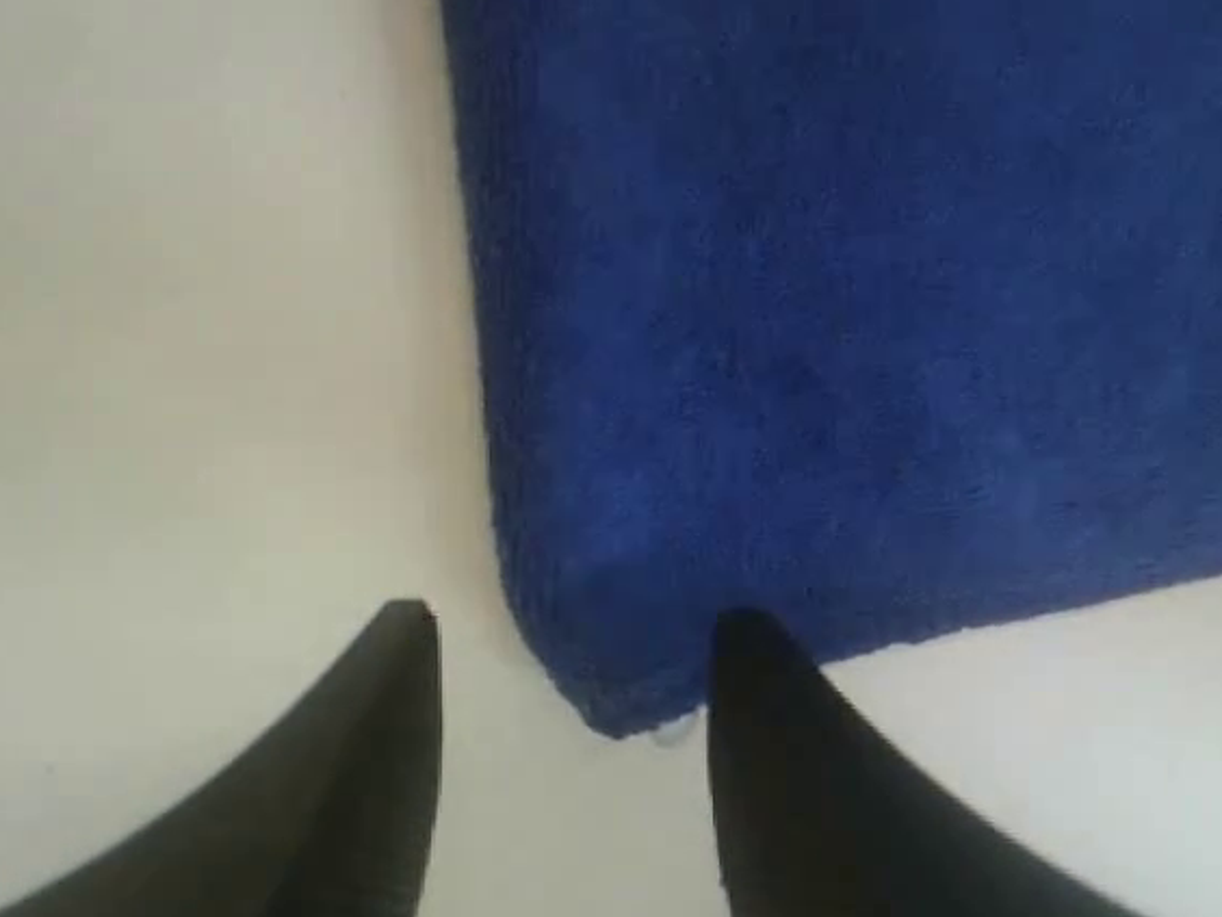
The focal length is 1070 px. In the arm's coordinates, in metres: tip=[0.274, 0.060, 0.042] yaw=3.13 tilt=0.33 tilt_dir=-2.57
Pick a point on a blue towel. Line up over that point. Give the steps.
Blue towel: at (874, 226)
Going straight down, the gripper lands at: (503, 585)
Gap right in the picture ≈ 0.055 m
Gap up in the picture ≈ 0.052 m
Picture right, in the arm's axes = (cos(yaw), sin(yaw)) = (cos(3.13), sin(3.13)) = (-1.000, 0.012)
Picture up, in the arm's axes = (-sin(yaw), cos(yaw)) = (-0.012, -1.000)
Move = gap right · picture right + gap up · picture up = 0.055 · (-1.000, 0.012) + 0.052 · (-0.012, -1.000) = (-0.056, -0.051) m
Goal = tip + move = (0.274, 0.060) + (-0.056, -0.051) = (0.218, 0.009) m
Distance to move = √((-0.056)² + (-0.051)²) = 0.076 m
Lined up already (within 0.02 m)? 0.076 ≥ 0.02, so no
